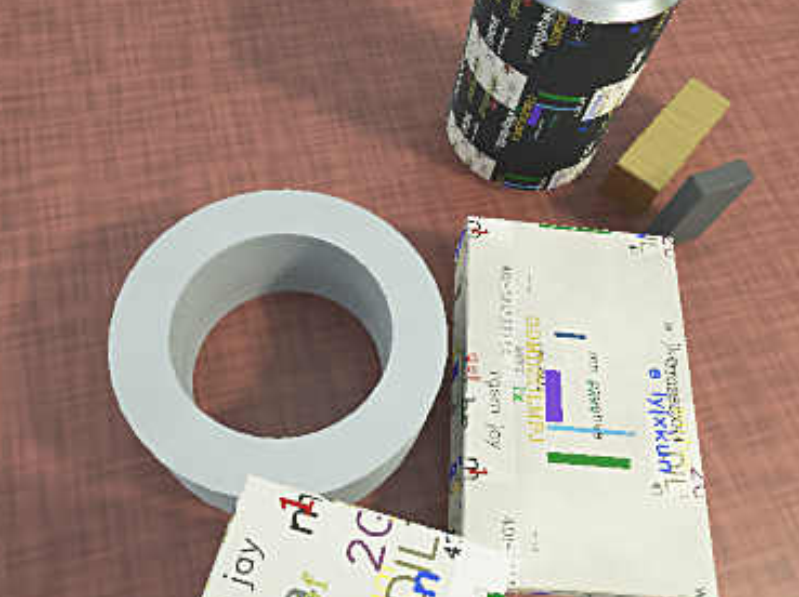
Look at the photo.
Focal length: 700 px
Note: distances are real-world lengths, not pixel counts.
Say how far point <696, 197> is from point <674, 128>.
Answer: approximately 59mm
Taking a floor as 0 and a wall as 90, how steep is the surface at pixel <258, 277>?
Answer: approximately 90°
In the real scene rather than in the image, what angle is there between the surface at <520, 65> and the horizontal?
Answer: approximately 90°
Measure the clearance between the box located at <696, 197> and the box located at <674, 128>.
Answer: approximately 9mm
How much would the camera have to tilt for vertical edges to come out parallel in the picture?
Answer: approximately 64°
